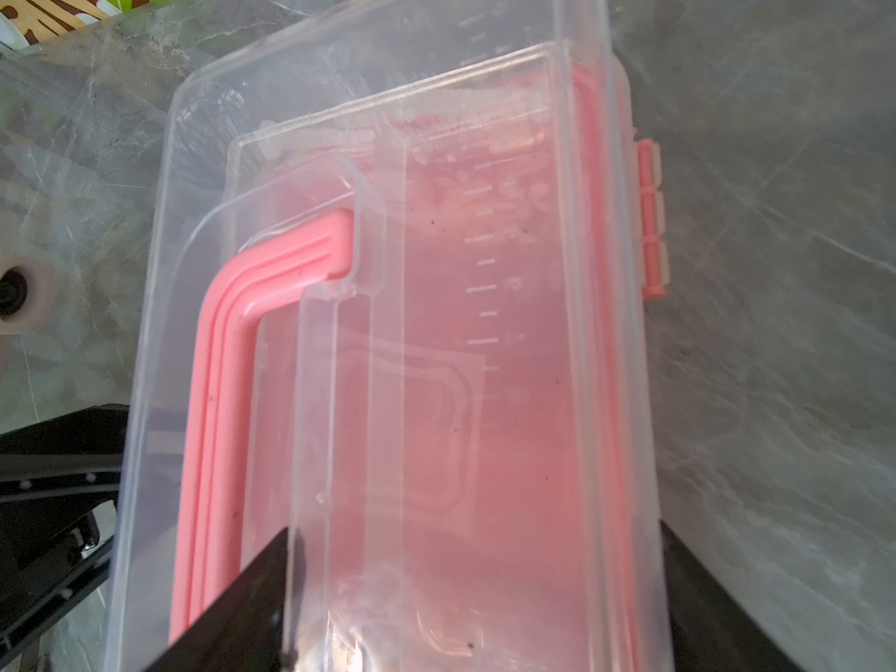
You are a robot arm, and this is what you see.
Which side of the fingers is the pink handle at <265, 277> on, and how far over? Left: 53 mm.
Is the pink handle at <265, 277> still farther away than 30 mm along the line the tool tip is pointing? Yes.
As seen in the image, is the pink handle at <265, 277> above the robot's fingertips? Yes.
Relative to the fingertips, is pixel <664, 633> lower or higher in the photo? Lower.
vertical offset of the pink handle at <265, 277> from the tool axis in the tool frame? Up: 49 mm.
